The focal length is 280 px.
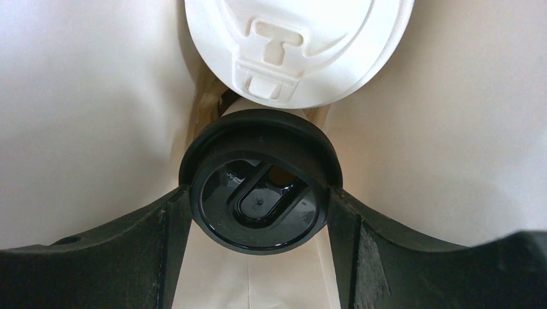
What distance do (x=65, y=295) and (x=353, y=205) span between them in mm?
93

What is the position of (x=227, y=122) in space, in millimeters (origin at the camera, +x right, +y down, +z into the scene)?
(-22, -17, 133)

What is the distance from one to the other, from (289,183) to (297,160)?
0.016 m

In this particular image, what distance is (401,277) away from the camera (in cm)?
6.5

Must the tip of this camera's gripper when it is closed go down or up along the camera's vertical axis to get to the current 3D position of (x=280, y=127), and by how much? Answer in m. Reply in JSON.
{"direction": "up", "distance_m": 0.032}

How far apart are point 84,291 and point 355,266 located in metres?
0.081

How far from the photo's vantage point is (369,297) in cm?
8.5

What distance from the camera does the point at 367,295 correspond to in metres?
0.087

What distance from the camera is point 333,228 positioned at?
5.18 inches

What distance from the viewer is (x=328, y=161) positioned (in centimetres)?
13.9

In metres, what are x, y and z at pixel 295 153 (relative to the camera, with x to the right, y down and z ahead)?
(0.010, -0.002, 0.129)

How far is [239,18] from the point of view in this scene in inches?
4.93

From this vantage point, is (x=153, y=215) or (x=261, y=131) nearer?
(x=153, y=215)

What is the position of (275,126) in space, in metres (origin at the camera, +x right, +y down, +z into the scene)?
(0.001, -0.015, 0.132)

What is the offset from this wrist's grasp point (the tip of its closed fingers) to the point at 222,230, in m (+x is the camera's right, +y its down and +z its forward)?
(-0.020, 0.022, 0.003)

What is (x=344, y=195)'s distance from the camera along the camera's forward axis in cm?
12.6

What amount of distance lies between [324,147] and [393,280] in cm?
7.6

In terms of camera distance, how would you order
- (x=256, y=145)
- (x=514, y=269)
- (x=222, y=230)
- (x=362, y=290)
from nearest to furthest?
(x=514, y=269) < (x=362, y=290) < (x=256, y=145) < (x=222, y=230)

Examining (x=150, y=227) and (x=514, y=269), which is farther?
(x=150, y=227)

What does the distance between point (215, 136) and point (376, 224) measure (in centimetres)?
8.3

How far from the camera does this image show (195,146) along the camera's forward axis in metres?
0.138

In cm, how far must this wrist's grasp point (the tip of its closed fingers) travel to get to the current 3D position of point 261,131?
3.5

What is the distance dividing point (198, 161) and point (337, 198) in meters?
0.069

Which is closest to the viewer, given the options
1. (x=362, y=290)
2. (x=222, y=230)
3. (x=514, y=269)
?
(x=514, y=269)

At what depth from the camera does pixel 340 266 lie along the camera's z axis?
4.66 inches

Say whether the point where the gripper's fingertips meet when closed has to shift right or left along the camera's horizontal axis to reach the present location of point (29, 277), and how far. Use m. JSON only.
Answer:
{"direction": "left", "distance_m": 0.035}

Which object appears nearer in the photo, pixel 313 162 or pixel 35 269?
pixel 35 269
